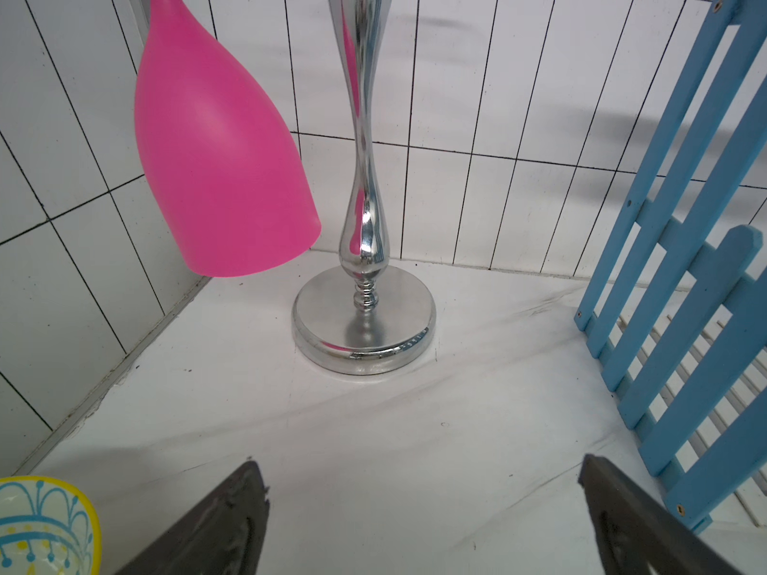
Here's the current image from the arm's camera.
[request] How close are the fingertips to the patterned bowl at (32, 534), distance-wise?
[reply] 204 millimeters
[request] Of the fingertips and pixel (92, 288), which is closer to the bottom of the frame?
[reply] the fingertips
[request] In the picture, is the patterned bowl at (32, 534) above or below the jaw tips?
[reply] below
